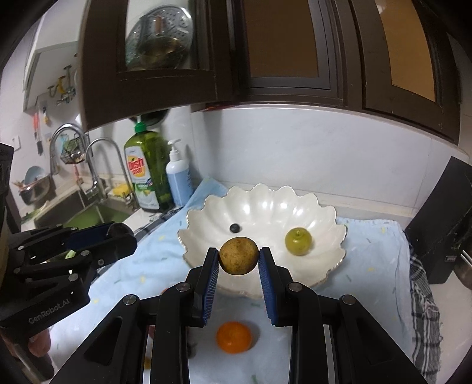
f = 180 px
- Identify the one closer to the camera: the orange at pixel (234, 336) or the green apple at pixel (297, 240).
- The orange
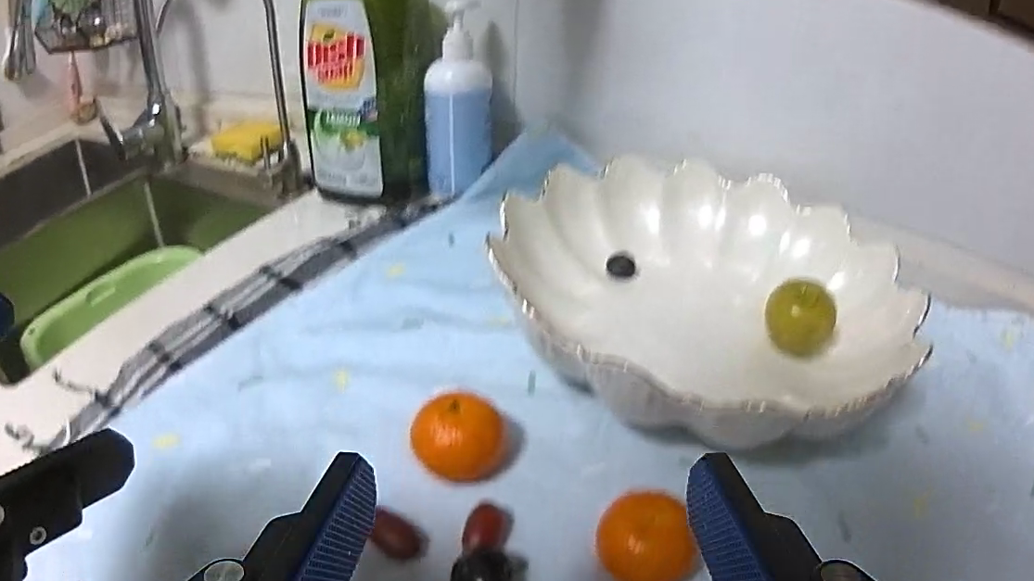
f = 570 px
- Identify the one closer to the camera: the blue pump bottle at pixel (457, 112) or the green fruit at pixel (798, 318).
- The green fruit
